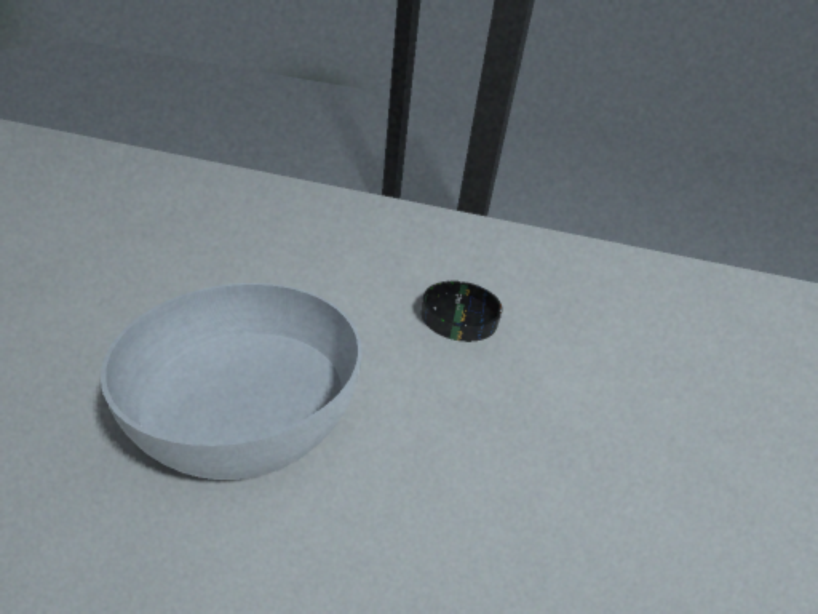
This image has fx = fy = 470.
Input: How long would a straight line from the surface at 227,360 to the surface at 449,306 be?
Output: About 182 mm
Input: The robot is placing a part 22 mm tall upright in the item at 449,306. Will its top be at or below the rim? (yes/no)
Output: No
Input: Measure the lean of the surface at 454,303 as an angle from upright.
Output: About 90°
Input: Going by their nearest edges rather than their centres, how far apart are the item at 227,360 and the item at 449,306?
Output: About 83 mm
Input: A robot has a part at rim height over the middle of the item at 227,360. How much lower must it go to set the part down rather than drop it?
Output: About 37 mm
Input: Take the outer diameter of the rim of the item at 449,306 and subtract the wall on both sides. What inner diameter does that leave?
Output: About 61 mm
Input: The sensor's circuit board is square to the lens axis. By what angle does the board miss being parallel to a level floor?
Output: About 55°
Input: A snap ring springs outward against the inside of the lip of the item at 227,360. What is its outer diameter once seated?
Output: About 133 mm
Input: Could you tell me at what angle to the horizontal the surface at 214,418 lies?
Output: About 0°
